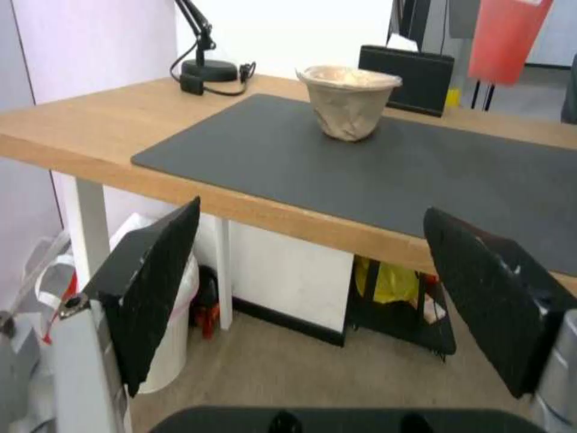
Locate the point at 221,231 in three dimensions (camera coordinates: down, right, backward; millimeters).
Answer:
(40, -247, -1085)

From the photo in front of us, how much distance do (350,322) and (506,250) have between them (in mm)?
1127

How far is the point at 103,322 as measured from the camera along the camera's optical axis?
7.7 centimetres

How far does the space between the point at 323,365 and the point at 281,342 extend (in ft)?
0.58

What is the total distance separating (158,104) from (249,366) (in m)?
0.80

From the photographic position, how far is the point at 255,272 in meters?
1.20

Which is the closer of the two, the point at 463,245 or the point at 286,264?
the point at 463,245

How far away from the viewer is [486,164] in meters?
0.42

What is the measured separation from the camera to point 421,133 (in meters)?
0.52

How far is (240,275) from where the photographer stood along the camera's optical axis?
4.016 feet

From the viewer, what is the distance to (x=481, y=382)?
1105 millimetres

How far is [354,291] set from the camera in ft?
4.13

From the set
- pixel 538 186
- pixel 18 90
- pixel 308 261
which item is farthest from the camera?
pixel 308 261

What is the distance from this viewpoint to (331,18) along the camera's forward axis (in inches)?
32.19

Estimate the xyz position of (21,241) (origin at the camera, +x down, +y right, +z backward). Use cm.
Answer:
(5.2, -76.2, -82.4)

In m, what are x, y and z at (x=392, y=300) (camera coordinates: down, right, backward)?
(0.262, 0.438, -1.225)

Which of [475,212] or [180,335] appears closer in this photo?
[475,212]

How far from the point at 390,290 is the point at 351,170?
964 mm

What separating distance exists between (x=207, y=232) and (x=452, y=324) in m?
1.12

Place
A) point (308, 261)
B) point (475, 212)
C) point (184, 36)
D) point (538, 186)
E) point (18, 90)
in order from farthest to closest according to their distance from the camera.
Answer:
point (308, 261)
point (184, 36)
point (18, 90)
point (538, 186)
point (475, 212)

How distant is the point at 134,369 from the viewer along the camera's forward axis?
0.283 feet

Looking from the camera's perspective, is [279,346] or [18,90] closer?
[18,90]

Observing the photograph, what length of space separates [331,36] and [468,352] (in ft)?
3.56
